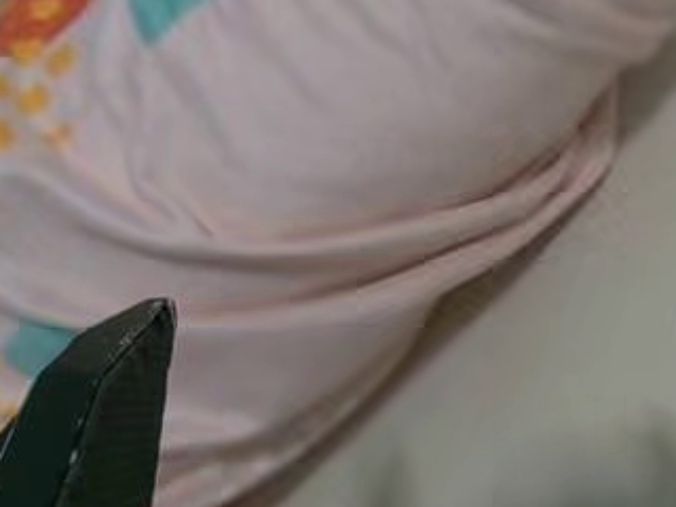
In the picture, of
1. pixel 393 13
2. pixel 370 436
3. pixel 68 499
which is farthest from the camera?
pixel 370 436

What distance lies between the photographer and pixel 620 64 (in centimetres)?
22.5

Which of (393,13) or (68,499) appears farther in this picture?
(393,13)

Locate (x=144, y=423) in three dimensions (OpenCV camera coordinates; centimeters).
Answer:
(-2.2, 1.9, 9.8)

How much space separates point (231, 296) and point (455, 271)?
0.07 meters

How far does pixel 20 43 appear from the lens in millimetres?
246

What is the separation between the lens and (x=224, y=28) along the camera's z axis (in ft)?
0.68

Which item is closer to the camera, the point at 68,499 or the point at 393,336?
the point at 68,499

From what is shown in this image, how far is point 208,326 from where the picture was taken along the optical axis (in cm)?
21.2

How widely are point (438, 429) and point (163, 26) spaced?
135mm

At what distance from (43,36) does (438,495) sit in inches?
6.74

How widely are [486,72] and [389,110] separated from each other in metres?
0.03

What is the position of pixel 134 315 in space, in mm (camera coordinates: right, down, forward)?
(-25, 8, 105)

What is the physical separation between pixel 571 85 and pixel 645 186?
45 millimetres

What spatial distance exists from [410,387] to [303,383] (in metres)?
0.04

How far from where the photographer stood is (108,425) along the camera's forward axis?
85 millimetres

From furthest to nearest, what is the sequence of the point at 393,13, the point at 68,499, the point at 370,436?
the point at 370,436, the point at 393,13, the point at 68,499

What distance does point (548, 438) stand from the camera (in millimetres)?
222

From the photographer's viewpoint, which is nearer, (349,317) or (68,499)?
(68,499)

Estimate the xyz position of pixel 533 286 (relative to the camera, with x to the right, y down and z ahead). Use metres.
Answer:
(0.058, 0.009, 0.249)

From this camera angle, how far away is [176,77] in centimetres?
20.8

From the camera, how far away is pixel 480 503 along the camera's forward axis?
0.737ft

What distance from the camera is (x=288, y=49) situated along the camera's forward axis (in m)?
0.20
